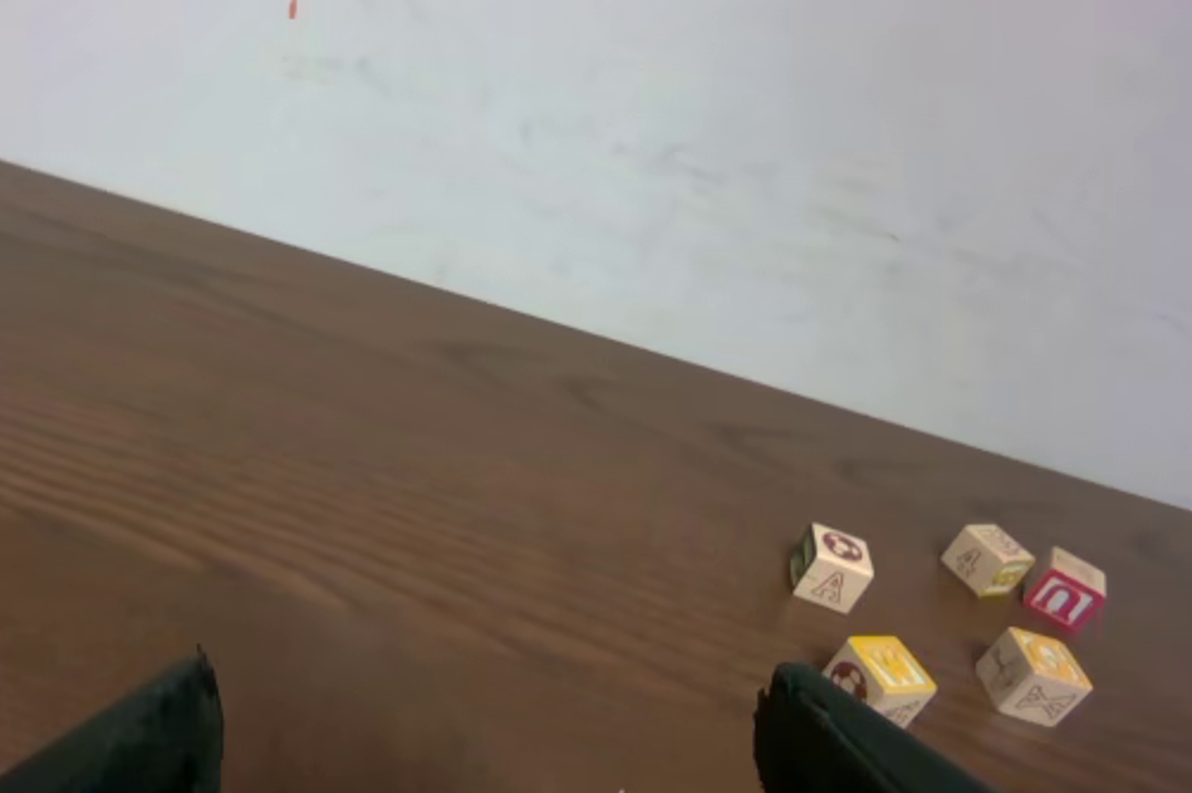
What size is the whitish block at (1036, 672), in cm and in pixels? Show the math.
True span ≈ 4.3 cm
Edge pixels: (999, 709), (1063, 646)
Span in pixels = sqrt((1063 - 999)^2 + (709 - 646)^2) = 90 px
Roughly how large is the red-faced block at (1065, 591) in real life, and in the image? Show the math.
True span ≈ 3.8 cm
Edge pixels: (1049, 618), (1084, 561)
Span in pixels = sqrt((1084 - 1049)^2 + (618 - 561)^2) = 67 px
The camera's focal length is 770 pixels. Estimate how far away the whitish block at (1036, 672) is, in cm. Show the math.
Depth = focal length * true span / span in pixels = 770 * 4.3 / 90 = 36.8 cm
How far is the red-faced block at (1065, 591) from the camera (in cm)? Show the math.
Depth = focal length * true span / span in pixels = 770 * 3.8 / 67 = 43.7 cm
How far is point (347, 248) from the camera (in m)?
0.592
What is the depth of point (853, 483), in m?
0.521
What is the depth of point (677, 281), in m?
0.577
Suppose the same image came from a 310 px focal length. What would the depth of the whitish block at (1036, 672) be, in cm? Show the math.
Depth = focal length * true span / span in pixels = 310 * 4.3 / 90 = 14.8 cm
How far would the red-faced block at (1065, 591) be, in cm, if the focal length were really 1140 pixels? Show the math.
Depth = focal length * true span / span in pixels = 1140 * 3.8 / 67 = 64.7 cm
